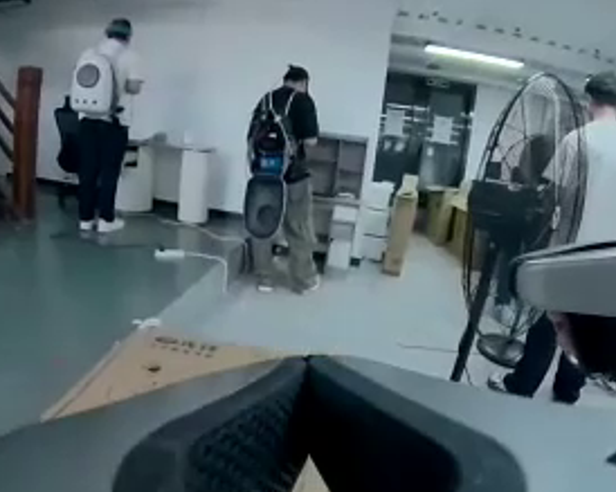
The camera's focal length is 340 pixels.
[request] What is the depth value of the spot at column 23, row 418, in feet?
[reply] 2.6
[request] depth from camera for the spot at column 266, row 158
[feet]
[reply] 7.5
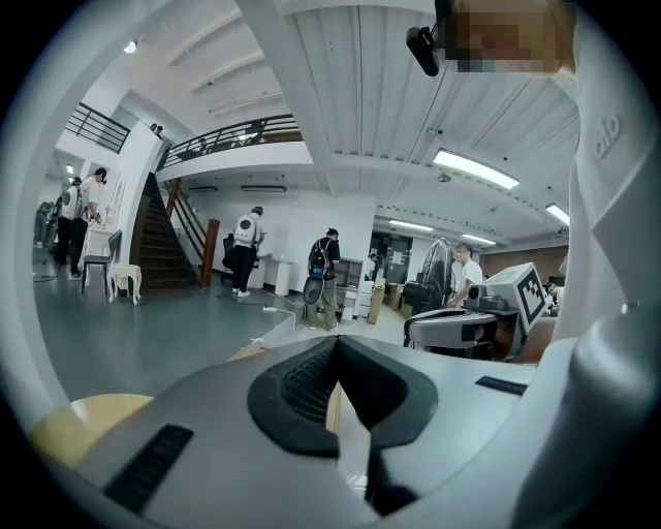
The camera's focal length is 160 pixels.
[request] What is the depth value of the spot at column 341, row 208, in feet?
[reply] 11.8
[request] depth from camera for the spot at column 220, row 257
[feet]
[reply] 12.7
